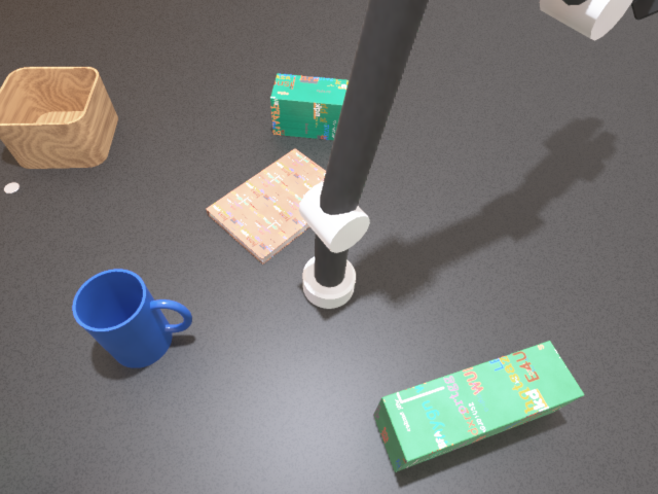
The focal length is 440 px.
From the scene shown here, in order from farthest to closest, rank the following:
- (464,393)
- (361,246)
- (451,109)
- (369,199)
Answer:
(451,109), (369,199), (361,246), (464,393)

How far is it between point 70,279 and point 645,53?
3.977 feet

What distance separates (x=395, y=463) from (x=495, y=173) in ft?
1.633

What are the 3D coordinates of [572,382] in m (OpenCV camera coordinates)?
(0.261, 0.145, 0.474)

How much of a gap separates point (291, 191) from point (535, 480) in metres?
0.489

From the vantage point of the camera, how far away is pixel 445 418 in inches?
17.62

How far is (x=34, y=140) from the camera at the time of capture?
2.181ft

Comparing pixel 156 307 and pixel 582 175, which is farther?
pixel 582 175

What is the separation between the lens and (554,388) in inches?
18.48

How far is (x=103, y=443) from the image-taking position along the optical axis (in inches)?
19.27

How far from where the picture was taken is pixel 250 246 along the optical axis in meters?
0.627

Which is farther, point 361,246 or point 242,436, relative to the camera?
point 361,246

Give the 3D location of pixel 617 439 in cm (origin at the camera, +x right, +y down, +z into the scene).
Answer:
(33.6, 22.5, 51.3)

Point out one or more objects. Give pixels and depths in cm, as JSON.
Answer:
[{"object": "bin", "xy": [57, 104], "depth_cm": 77.4}, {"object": "box", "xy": [473, 404], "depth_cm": 45.6}, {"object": "mug", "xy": [117, 305], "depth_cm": 53.5}]

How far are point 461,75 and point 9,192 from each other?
83.7cm

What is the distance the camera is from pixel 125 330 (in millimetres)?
460

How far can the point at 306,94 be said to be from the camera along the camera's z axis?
72.4 centimetres

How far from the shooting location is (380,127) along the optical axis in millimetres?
378
